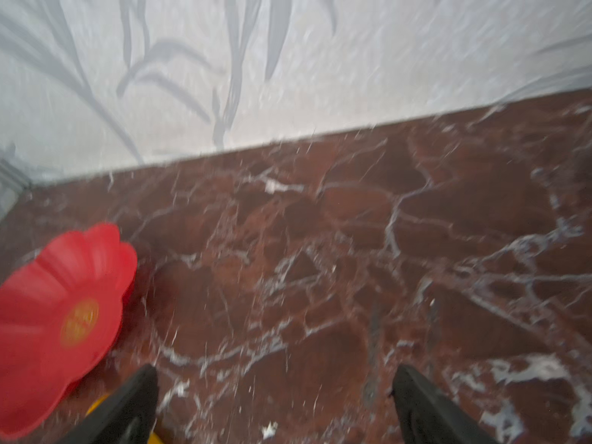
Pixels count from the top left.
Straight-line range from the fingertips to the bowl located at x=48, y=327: 0.443 metres.
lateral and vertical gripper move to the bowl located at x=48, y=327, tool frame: 0.328 metres left / 0.203 metres down.
